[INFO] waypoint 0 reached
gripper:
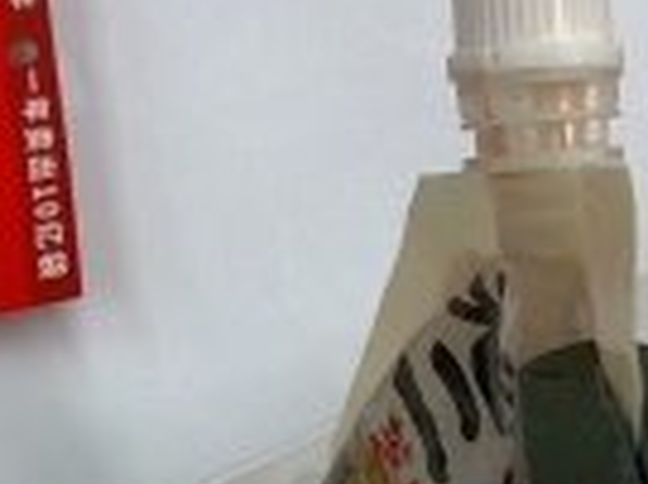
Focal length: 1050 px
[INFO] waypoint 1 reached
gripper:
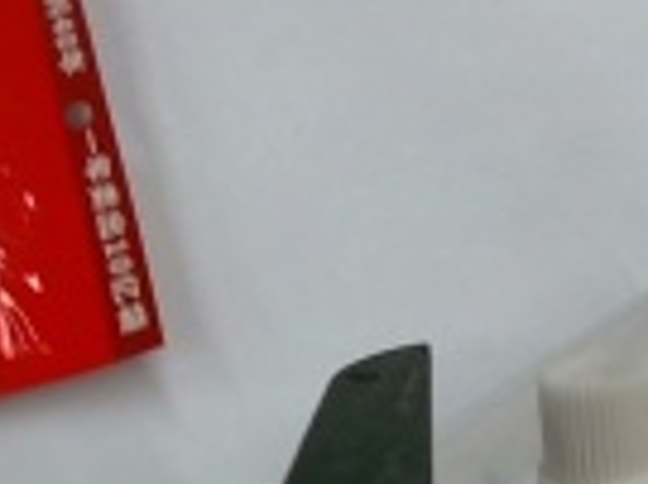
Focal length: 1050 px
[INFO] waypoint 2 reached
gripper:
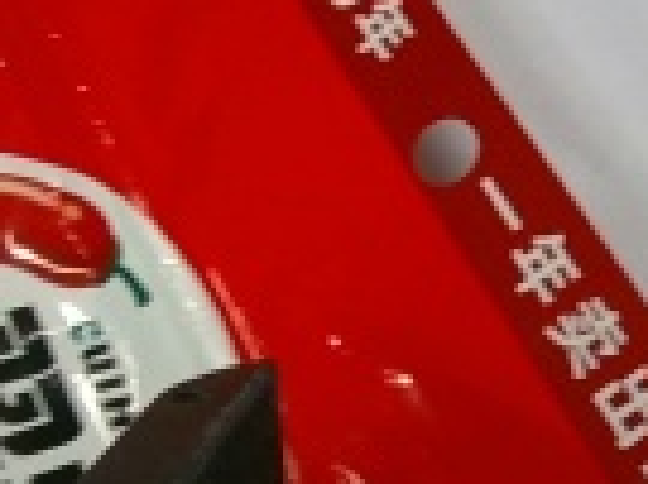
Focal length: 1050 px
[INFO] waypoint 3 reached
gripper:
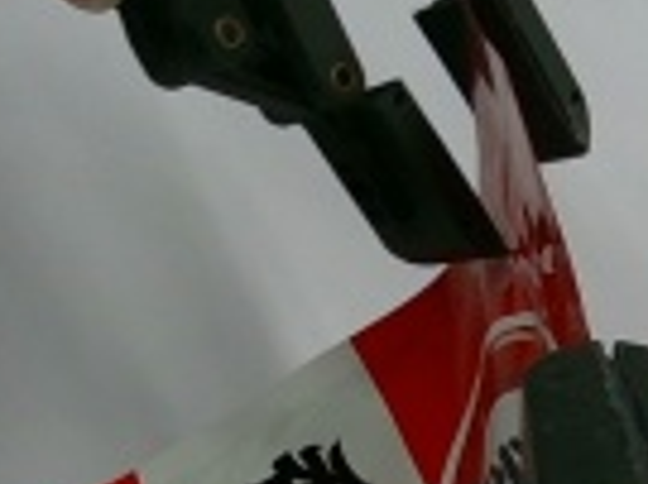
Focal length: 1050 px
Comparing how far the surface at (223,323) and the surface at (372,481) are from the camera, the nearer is the surface at (372,481).
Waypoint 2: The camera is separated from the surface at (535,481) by 105 mm.
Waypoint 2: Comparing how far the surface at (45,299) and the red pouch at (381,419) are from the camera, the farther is the surface at (45,299).
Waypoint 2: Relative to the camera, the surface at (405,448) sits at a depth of 113 mm.
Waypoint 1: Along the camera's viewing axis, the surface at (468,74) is 372 mm out.
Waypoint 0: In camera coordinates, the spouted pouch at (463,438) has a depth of 123 mm.
